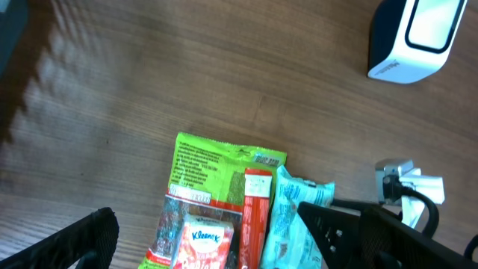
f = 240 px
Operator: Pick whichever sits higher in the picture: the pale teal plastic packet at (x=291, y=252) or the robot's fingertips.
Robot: The robot's fingertips.
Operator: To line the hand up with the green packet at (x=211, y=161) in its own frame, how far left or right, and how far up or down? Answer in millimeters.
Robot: Left: 33 mm, down: 83 mm.
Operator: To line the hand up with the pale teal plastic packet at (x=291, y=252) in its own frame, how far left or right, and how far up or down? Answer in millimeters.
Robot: Right: 62 mm, down: 179 mm.
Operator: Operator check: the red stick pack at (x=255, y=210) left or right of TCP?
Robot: Right.
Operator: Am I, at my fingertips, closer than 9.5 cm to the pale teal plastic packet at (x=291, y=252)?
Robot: No.
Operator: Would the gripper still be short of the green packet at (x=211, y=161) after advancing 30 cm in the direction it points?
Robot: No.
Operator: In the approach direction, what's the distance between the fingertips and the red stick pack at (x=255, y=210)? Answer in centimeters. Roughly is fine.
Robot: 14 cm.
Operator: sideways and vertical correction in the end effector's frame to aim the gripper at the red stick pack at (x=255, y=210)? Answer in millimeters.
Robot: Right: 18 mm, down: 130 mm.
